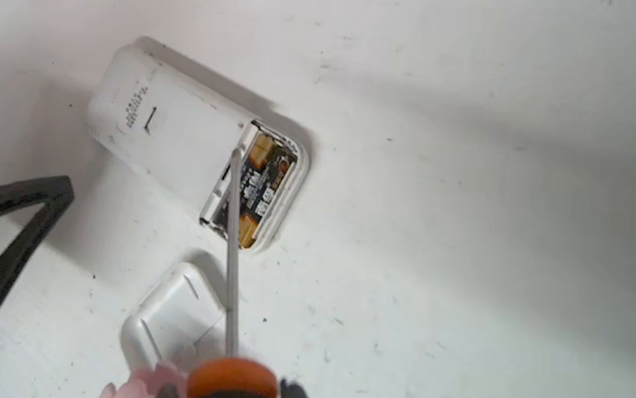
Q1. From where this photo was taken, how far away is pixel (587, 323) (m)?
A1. Approximately 0.179 metres

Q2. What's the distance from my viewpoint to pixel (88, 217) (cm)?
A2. Approximately 26.0 centimetres

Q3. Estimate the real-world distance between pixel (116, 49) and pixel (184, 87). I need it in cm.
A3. Approximately 7.9 centimetres

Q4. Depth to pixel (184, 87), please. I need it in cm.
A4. Approximately 22.9 centimetres

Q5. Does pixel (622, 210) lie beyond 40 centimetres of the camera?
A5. Nope

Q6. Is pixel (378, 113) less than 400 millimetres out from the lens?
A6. Yep

